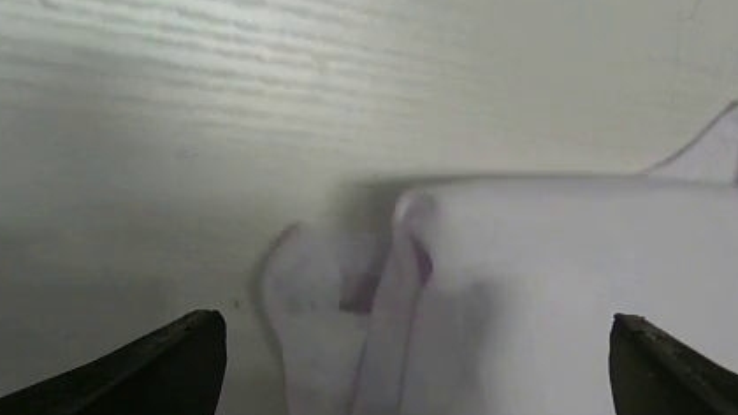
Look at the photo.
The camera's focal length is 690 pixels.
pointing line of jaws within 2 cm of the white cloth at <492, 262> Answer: No.
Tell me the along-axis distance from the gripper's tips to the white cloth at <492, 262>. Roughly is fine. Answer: About 4 cm.
